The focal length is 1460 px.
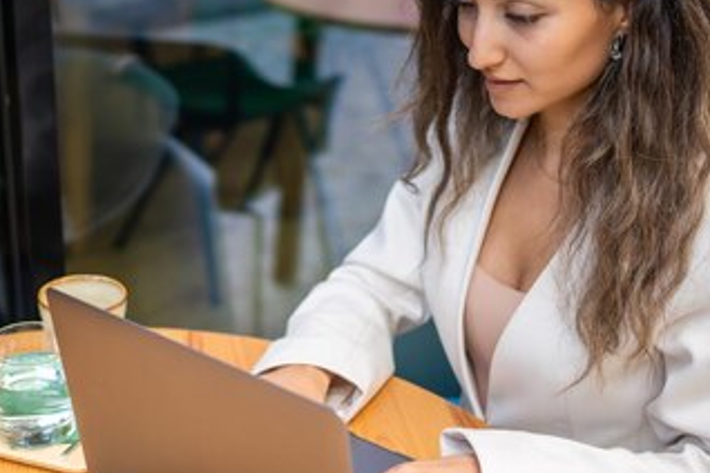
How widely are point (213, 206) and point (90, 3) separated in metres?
0.64

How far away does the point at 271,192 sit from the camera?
3384 mm

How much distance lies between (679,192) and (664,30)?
0.60 feet

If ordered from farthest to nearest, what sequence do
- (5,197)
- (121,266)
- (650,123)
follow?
(121,266) > (5,197) > (650,123)

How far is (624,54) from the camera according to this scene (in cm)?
169

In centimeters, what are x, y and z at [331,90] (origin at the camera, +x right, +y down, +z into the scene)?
(-5, -34, 338)

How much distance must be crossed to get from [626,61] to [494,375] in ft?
1.32

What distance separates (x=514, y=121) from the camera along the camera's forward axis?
189 cm

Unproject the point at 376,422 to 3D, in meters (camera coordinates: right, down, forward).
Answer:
(0.02, 0.22, 1.72)

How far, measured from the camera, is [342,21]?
10.7ft

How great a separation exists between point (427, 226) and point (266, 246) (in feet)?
5.05

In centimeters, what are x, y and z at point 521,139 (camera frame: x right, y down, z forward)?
(21, -12, 190)

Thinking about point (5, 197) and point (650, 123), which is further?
point (5, 197)

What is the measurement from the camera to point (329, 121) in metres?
3.41

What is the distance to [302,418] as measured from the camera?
117 centimetres

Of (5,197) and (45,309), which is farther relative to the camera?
(5,197)

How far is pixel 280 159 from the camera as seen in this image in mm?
3349

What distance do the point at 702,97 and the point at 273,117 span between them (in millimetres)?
1732

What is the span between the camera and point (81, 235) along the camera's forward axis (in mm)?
2929

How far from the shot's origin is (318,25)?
328 centimetres

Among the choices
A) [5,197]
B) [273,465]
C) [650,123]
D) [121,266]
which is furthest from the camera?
[121,266]

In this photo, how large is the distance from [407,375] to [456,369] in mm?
386
